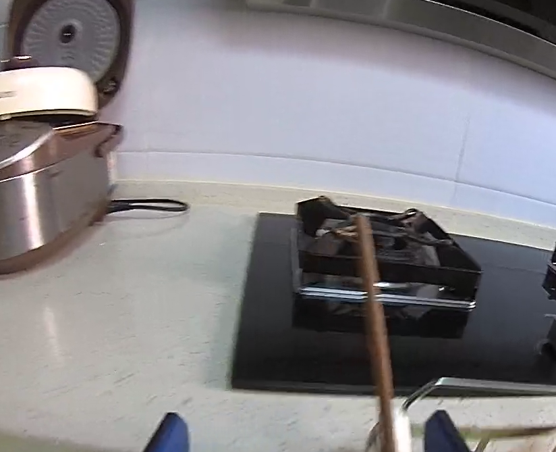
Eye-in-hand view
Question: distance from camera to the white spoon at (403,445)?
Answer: About 18.1cm

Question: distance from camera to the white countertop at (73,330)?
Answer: About 35.3cm

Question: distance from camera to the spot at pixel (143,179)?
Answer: About 78.8cm

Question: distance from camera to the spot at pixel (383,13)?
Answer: About 62.0cm

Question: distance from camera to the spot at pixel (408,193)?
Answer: About 79.6cm

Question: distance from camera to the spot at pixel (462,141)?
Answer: About 75.9cm

